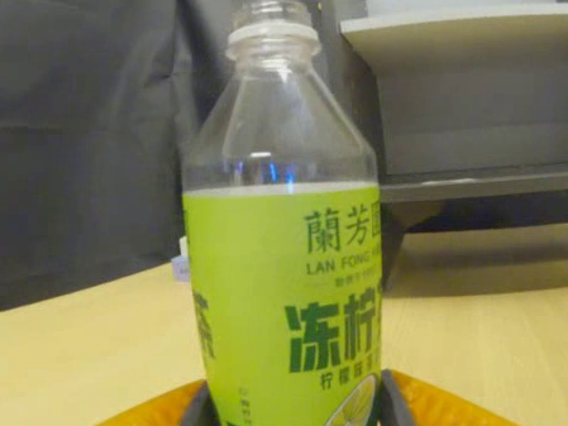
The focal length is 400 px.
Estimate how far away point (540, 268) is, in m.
0.409
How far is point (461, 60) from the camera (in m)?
0.521
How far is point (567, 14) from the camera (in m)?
0.316
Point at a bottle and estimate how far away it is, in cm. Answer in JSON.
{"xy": [285, 304], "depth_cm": 9.7}
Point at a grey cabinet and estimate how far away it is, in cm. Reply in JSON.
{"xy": [481, 25], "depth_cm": 37.4}
